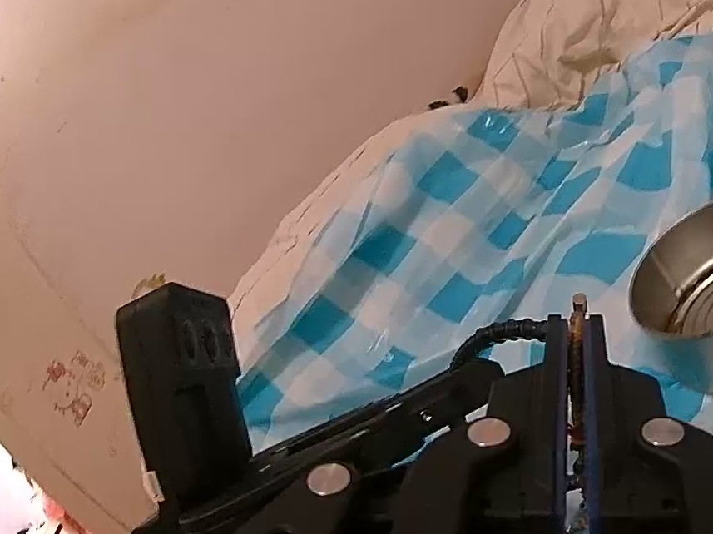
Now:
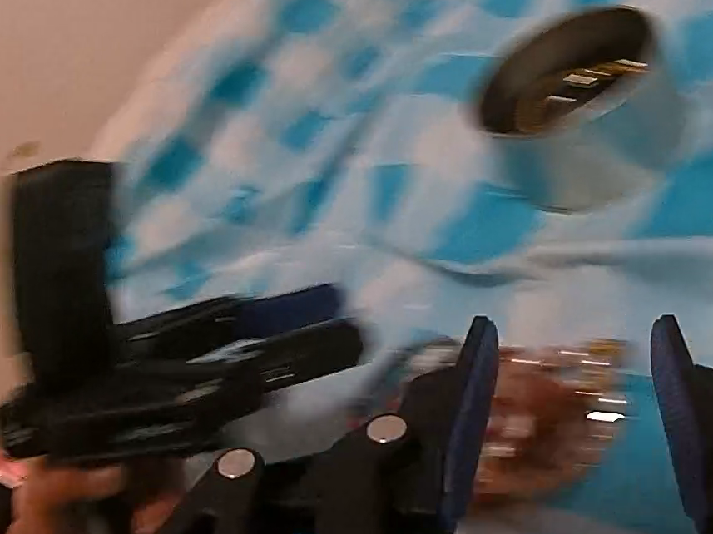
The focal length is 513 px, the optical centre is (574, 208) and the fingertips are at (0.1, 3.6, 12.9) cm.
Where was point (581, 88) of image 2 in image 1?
out of view
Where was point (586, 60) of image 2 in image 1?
out of view
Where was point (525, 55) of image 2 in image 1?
[679, 248]
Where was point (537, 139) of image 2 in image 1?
[704, 337]
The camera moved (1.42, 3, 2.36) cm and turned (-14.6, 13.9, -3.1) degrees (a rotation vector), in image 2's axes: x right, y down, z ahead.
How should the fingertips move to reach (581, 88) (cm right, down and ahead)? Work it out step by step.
Match in image 1: out of view, so can't triangulate
Depth ≈ 26.2 cm
Right of the camera = (x - centre x) × depth / focal length = (581 - 574) × 26.2 / 513 = 0.4 cm
Down from the camera = (y - centre y) × depth / focal length = (88 - 208) × 26.2 / 513 = -6.1 cm
Offset = (right, down, depth) - fingertips = (0.4, -6.1, 26.2) - (0.1, 3.6, 12.9) = (0.3, -9.7, 13.3) cm
Between the fingers? no
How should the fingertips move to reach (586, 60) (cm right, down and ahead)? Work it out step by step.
Match in image 1: out of view, so can't triangulate
Depth ≈ 26.8 cm
Right of the camera ≈ 0.6 cm
Down from the camera ≈ -8.0 cm
Offset = (right, down, depth) - fingertips = (0.6, -8.0, 26.8) - (0.1, 3.6, 12.9) = (0.5, -11.6, 13.9) cm
Between the fingers? no
